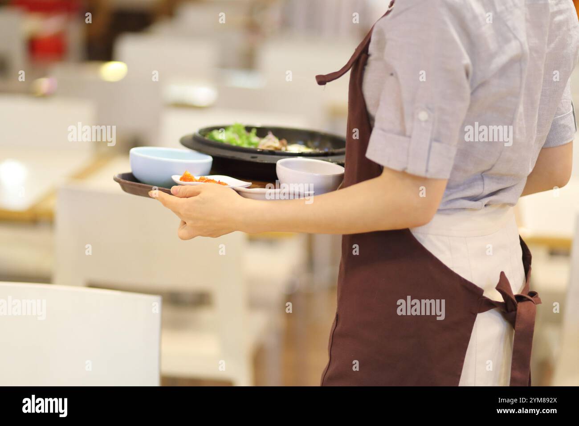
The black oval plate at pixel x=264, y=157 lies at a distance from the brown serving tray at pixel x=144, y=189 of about 20cm.
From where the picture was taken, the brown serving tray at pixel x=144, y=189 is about 151cm away.
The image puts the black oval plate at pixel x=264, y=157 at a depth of 160cm.
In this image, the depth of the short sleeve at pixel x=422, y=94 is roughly 130cm.
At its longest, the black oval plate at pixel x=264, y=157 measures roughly 25cm.
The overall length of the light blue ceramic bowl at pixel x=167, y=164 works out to 12cm.
